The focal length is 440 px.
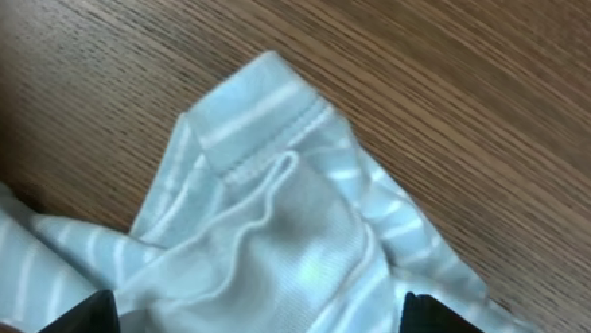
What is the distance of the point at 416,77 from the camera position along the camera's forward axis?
155mm

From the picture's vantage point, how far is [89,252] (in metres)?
0.141

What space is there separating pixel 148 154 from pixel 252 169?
0.037 meters

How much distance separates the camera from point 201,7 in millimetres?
149

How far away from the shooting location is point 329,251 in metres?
0.139

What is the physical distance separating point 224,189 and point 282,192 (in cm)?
1.9

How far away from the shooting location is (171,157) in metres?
0.147

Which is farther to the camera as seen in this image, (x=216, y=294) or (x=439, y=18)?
(x=439, y=18)

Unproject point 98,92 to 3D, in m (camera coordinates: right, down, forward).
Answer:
(-0.068, -0.026, 0.147)

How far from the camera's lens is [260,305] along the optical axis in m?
0.136

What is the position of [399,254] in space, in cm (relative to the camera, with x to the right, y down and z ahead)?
(3.4, 2.8, 14.5)

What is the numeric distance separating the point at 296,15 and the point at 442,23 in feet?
0.169

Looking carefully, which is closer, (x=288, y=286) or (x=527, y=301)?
(x=288, y=286)

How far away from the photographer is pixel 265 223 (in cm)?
13.8

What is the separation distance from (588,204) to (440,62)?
0.239ft

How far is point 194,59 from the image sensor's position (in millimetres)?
149

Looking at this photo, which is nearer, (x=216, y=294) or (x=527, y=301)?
(x=216, y=294)

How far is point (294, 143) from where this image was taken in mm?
145

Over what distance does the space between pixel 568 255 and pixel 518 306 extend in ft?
0.083

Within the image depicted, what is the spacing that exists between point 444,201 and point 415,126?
28mm

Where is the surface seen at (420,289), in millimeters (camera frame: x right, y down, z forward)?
(39, 39, 142)
